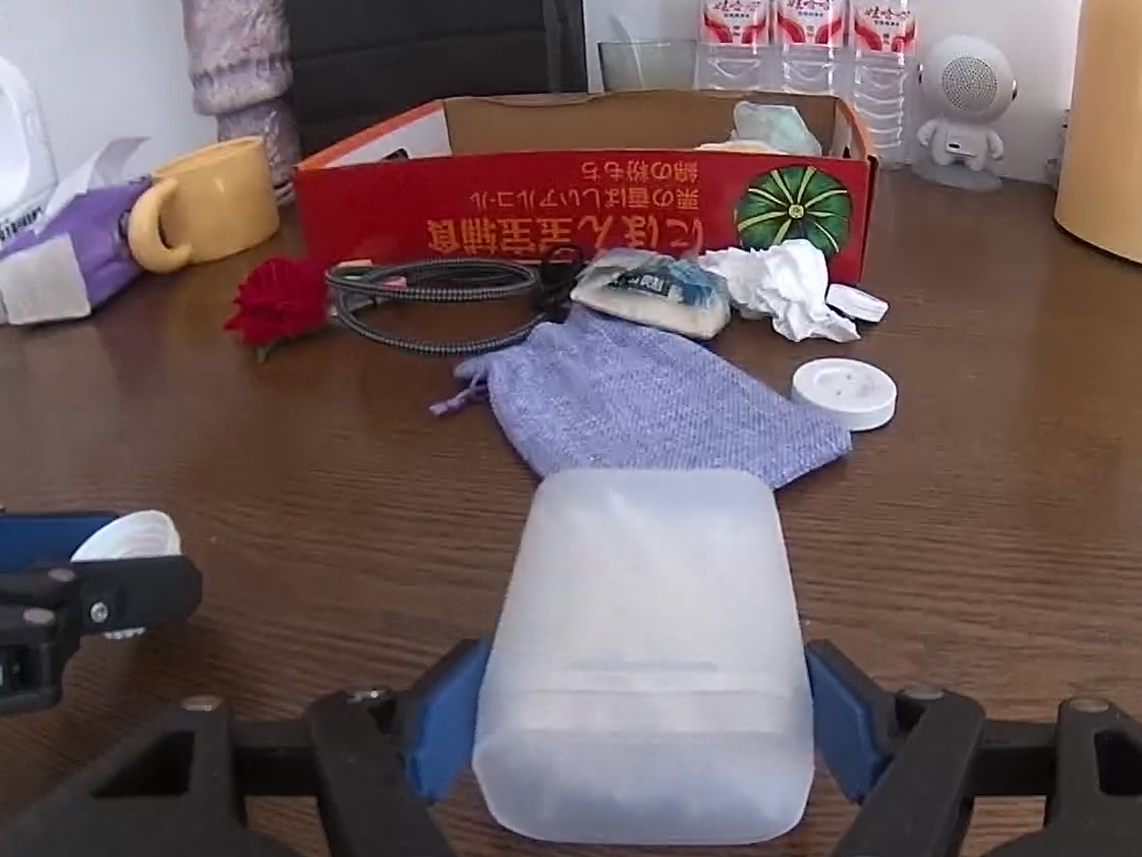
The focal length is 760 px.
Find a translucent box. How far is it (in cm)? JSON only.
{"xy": [649, 661], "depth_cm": 12.2}
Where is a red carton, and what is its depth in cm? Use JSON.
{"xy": [583, 223], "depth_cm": 38.8}
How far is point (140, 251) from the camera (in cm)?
43.4
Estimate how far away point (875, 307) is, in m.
0.34
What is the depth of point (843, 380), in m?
0.29
